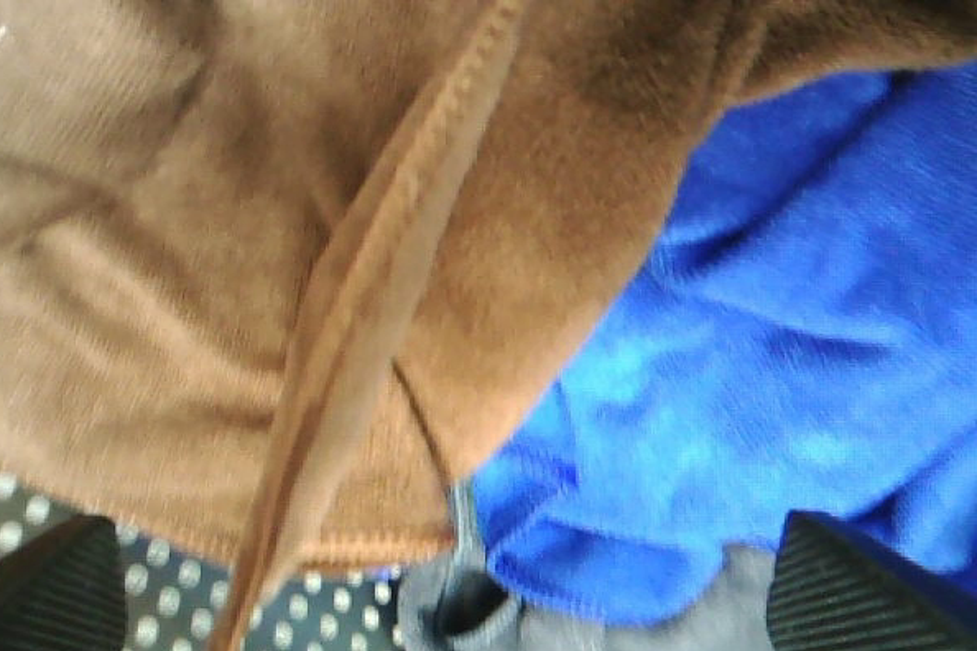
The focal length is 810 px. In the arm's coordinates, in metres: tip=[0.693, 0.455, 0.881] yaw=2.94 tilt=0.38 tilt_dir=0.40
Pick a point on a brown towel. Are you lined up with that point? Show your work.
Brown towel: pixel (173, 247)
Spot straight below the gripper: (525, 380)
Offset right in the image ≈ -0.081 m
Offset up in the image ≈ 0.015 m
Image right, in the arm's axes = (cos(yaw), sin(yaw)) = (cos(2.94), sin(2.94)) = (-0.980, 0.200)
Image up, in the arm's axes = (-sin(yaw), cos(yaw)) = (-0.200, -0.980)
Move = offset right * image right + offset up * image up = -0.081 * (-0.980, 0.200) + 0.015 * (-0.200, -0.980) = (0.076, -0.031) m
Target = tip + move = (0.693, 0.455) + (0.076, -0.031) = (0.769, 0.424) m
Distance to move = sqrt(0.076^2 + (-0.031)^2) = 0.082 m
Lined up (within 0.02 m)? 0.082 >= 0.02, so no
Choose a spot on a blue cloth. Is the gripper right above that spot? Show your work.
Blue cloth: pixel (747, 364)
Spot straight below the gripper: (525, 380)
Offset right in the image ≈ 0.042 m
Offset up in the image ≈ 0.003 m
Image right, in the arm's axes = (cos(yaw), sin(yaw)) = (cos(2.94), sin(2.94)) = (-0.980, 0.200)
Image up, in the arm's axes = (-sin(yaw), cos(yaw)) = (-0.200, -0.980)
Move = offset right * image right + offset up * image up = 0.042 * (-0.980, 0.200) + 0.003 * (-0.200, -0.980) = (-0.042, 0.005) m
Target = tip + move = (0.693, 0.455) + (-0.042, 0.005) = (0.651, 0.460) m
Distance to move = sqrt((-0.042)^2 + 0.005^2) = 0.042 m
Lined up (within 0.02 m)? 0.042 >= 0.02, so no
